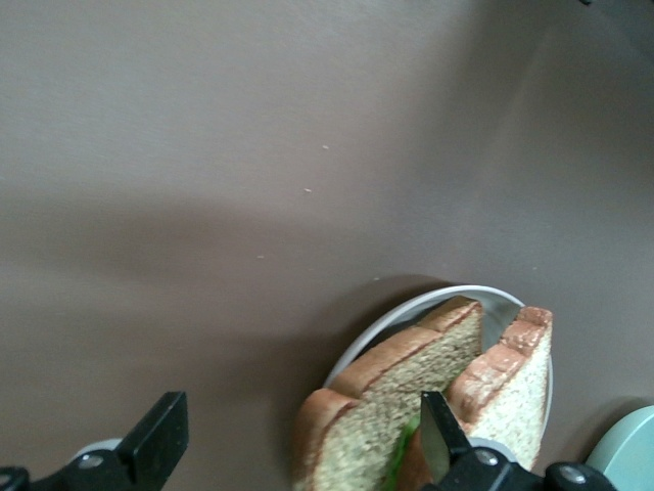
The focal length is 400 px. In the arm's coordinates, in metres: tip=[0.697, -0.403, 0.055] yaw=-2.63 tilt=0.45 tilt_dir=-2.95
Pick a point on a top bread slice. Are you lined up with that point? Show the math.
Top bread slice: pixel (351, 421)
Going straight down, the gripper lands at: (264, 338)
Error right in the image ≈ 0.029 m
Error up in the image ≈ -0.031 m
Image right, in the arm's axes = (cos(yaw), sin(yaw)) = (cos(-2.63), sin(-2.63)) = (-0.872, -0.490)
Image up, in the arm's axes = (-sin(yaw), cos(yaw)) = (0.490, -0.872)
Move = error right × image right + error up × image up = 0.029 × (-0.872, -0.490) + (-0.031) × (0.490, -0.872) = (-0.040, 0.013) m
Goal = tip + move = (0.697, -0.403) + (-0.040, 0.013) = (0.657, -0.390) m
Distance to move = √((-0.040)² + 0.013²) = 0.042 m
Lined up (within 0.02 m)? 0.042 ≥ 0.02, so no
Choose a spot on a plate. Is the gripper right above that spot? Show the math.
Plate: pixel (501, 306)
Going straight down, the gripper lands at: (264, 338)
Error right in the image ≈ 0.154 m
Error up in the image ≈ -0.001 m
Image right, in the arm's axes = (cos(yaw), sin(yaw)) = (cos(-2.63), sin(-2.63)) = (-0.872, -0.490)
Image up, in the arm's axes = (-sin(yaw), cos(yaw)) = (0.490, -0.872)
Move = error right × image right + error up × image up = 0.154 × (-0.872, -0.490) + (-0.001) × (0.490, -0.872) = (-0.135, -0.075) m
Goal = tip + move = (0.697, -0.403) + (-0.135, -0.075) = (0.562, -0.478) m
Distance to move = √((-0.135)² + (-0.075)²) = 0.154 m
Lined up (within 0.02 m)? 0.154 ≥ 0.02, so no
